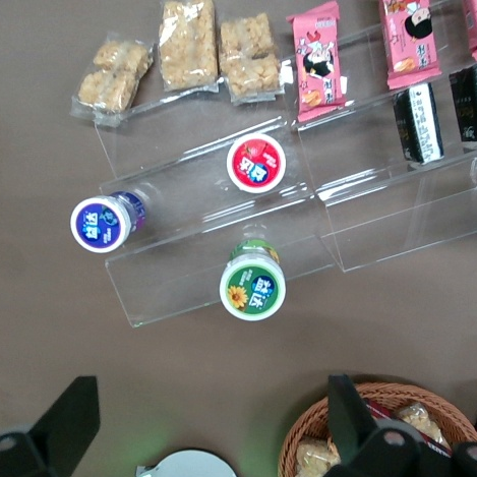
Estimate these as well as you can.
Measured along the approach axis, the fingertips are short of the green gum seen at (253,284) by 0.170 metres.
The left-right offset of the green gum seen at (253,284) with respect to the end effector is 0.019 metres right.
